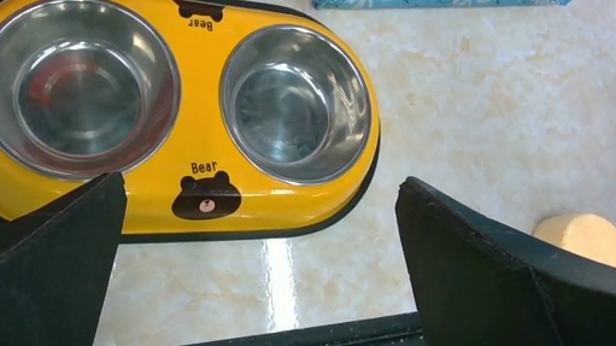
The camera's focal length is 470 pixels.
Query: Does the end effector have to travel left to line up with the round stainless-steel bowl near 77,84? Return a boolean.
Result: true
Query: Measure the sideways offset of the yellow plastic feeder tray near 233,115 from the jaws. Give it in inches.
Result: left 0.8 in
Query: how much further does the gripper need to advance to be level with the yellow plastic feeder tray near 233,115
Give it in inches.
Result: ~7.1 in
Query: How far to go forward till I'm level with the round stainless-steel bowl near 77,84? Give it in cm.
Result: ~17.8 cm
